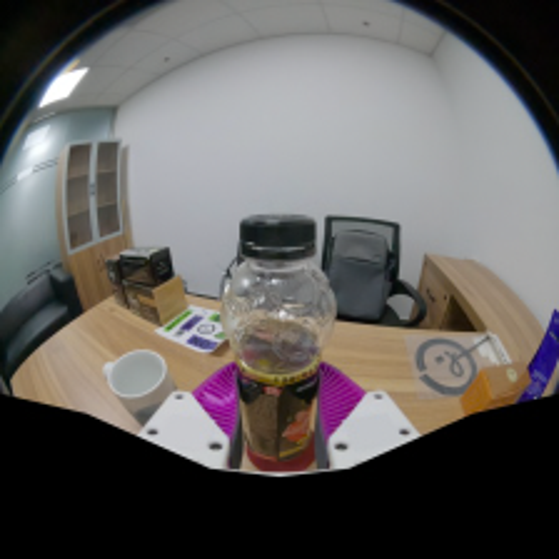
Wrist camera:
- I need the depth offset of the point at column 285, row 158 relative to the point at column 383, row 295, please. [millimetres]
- around 432 mm
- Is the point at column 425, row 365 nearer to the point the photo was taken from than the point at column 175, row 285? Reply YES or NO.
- YES
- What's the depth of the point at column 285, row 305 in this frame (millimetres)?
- around 89 mm
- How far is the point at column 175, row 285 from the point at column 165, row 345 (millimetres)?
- around 151 mm
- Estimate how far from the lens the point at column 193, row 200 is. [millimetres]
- around 1727 mm
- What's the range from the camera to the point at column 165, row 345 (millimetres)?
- around 388 mm
